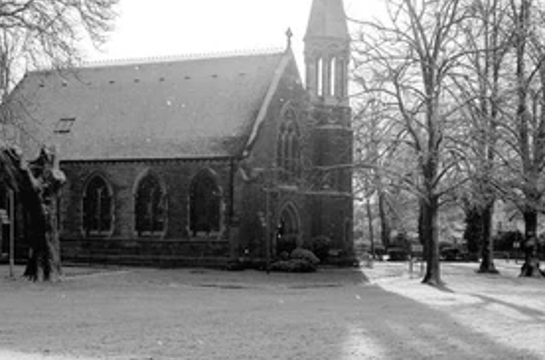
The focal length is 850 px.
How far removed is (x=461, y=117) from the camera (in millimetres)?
32435

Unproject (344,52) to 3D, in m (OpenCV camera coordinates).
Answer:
(3.70, -6.43, 43.87)

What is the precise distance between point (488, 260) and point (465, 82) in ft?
31.7

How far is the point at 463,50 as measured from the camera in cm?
3419

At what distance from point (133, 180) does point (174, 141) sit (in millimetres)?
2766

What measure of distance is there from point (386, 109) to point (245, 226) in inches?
413

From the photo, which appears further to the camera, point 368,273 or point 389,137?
point 368,273

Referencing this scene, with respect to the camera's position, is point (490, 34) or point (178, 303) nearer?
point (178, 303)

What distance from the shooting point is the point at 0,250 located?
43.5 meters

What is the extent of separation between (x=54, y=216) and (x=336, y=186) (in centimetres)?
1755

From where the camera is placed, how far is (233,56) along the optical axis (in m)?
44.6

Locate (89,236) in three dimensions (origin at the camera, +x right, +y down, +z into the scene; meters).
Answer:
(-8.90, 2.81, 42.99)

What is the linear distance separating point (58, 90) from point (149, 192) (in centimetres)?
929

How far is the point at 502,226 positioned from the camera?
75320 mm

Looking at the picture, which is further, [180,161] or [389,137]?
[180,161]

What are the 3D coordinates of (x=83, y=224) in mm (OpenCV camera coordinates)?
(-9231, 2245, 43263)

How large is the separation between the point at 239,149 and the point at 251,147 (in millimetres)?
565

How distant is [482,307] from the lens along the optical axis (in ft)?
69.3

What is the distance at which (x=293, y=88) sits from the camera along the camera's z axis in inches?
1699

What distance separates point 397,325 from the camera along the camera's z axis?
16.4 metres

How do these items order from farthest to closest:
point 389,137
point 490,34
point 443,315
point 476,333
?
point 490,34 → point 389,137 → point 443,315 → point 476,333

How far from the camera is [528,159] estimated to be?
1317 inches

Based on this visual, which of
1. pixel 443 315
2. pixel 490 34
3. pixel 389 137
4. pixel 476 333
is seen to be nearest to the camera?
pixel 476 333
